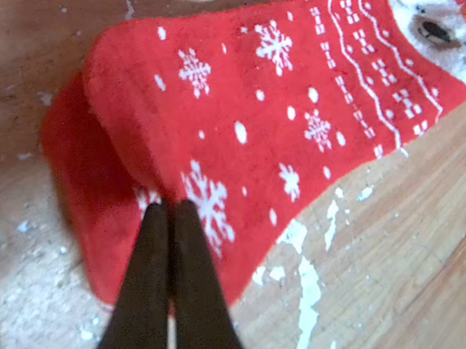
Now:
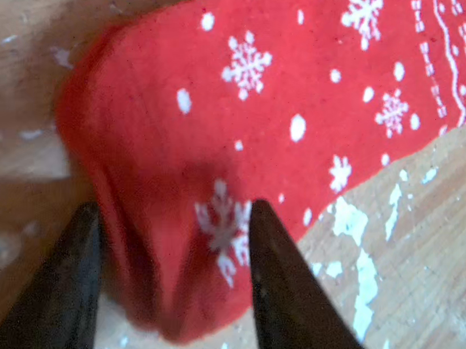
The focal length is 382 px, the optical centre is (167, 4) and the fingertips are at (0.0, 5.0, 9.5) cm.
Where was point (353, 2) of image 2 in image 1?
[264, 40]
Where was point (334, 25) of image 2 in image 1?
[252, 56]
